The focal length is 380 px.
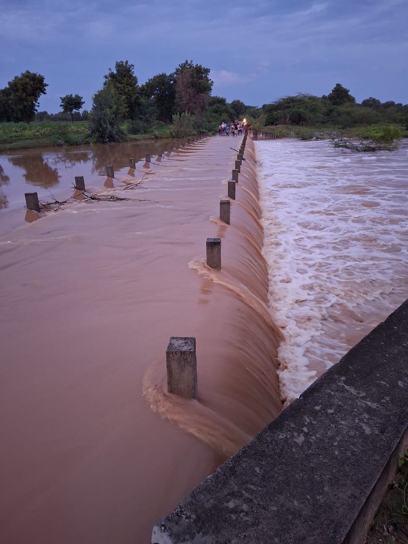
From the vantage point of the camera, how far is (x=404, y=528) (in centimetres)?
171

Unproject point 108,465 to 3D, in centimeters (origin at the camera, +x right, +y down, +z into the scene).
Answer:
(-56, 112, 219)

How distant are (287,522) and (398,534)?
0.61 meters

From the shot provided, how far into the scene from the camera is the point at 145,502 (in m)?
1.99

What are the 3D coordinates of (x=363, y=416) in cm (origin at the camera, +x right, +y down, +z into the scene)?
(84, 77, 200)

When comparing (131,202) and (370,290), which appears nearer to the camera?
(370,290)

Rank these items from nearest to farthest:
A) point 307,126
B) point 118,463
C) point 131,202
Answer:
point 118,463 → point 131,202 → point 307,126

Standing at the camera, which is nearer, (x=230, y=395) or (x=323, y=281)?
(x=230, y=395)

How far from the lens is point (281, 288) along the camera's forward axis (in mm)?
6324

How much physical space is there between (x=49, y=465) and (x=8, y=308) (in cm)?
240

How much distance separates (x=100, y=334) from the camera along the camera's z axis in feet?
11.6

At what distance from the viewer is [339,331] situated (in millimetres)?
5027

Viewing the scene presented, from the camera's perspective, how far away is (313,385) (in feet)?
7.37

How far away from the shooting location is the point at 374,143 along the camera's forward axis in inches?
1110

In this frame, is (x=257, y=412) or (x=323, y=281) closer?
(x=257, y=412)

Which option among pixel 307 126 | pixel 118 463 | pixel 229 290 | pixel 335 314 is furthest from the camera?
pixel 307 126

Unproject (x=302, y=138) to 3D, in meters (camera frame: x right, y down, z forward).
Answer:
(11.17, -15.18, 42.94)

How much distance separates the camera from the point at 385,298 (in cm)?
584

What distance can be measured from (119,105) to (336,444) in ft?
127

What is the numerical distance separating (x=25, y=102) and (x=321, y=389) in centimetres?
4907

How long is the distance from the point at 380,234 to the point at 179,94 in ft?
155

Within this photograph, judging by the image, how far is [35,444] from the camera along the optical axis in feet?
7.73

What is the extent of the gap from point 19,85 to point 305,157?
111ft
